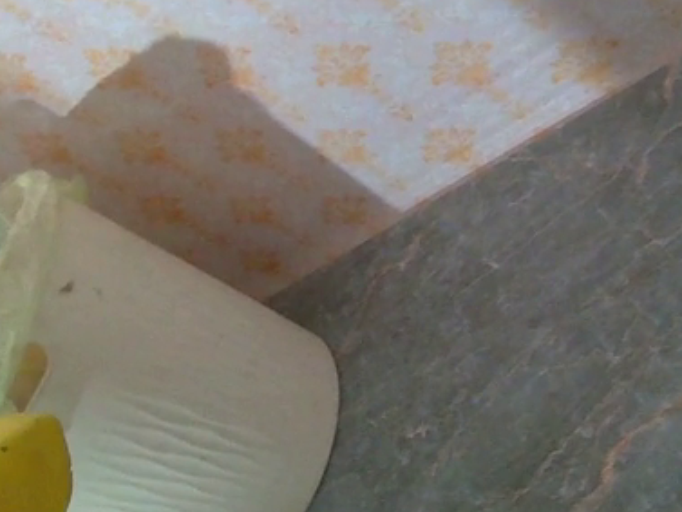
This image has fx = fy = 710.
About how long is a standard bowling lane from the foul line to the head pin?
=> It is 60 feet, or about 18.3 metres, long.
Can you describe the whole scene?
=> A white container with a pale green plastic liner stands on a grey, marble-patterned surface, seen at a tilted angle. Behind it is a pale surface with an orange floral pattern, partly covered by a dark shadow. A yellow object pokes in at the lower left edge.
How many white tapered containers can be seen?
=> One
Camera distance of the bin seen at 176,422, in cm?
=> 53.5 cm.
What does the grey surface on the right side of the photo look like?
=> Veined marble or stone
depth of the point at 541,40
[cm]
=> 50.2 cm.
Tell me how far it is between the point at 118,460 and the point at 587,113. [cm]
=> 42.8 cm.
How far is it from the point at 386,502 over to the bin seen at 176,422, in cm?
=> 16.4 cm.
